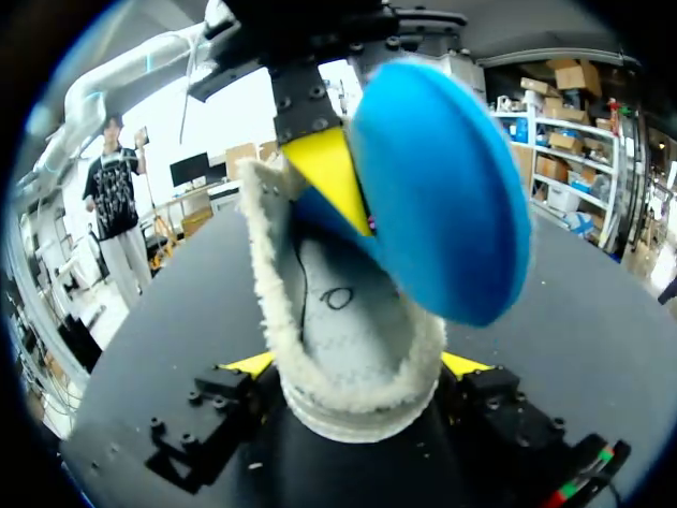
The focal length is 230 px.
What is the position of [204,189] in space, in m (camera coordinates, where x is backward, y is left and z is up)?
(-2.381, 1.685, 0.827)

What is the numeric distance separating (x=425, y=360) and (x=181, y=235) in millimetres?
3667

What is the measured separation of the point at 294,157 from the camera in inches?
2.57

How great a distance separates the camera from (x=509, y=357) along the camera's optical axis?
0.09 metres

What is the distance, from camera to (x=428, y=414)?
0.08 m

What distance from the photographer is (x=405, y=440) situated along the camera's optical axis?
0.07 m

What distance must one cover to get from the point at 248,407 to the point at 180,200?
316.9cm

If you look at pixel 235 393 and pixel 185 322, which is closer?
pixel 235 393

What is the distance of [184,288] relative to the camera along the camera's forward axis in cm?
20.8

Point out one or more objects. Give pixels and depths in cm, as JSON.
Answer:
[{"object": "shoe", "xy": [355, 395], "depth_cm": 5.4}]

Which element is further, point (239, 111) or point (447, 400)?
point (239, 111)

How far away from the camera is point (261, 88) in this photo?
8.021ft

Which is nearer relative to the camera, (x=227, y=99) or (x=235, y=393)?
(x=235, y=393)

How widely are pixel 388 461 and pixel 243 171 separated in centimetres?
16.3

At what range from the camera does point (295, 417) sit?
0.09 m

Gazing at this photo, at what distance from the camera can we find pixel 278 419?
0.275 feet

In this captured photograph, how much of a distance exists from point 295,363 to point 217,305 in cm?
14.5

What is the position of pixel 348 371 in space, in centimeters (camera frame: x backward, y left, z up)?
(-8.8, -0.4, -5.0)
